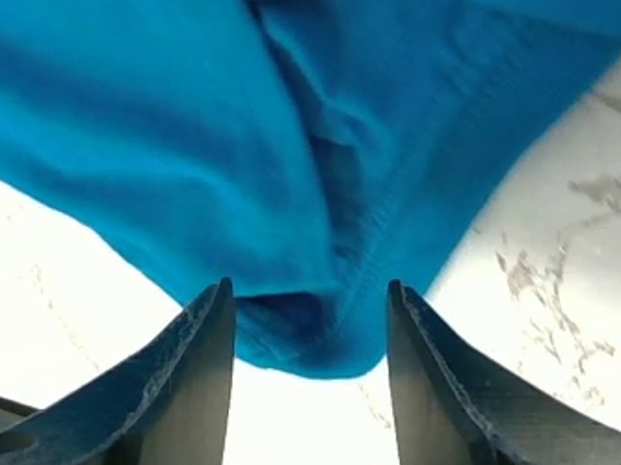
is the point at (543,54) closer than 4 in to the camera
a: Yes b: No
b
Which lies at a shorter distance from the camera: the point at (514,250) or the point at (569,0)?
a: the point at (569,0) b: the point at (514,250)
a
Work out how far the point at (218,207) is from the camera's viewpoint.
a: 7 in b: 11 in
a
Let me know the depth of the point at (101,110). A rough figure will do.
7 in
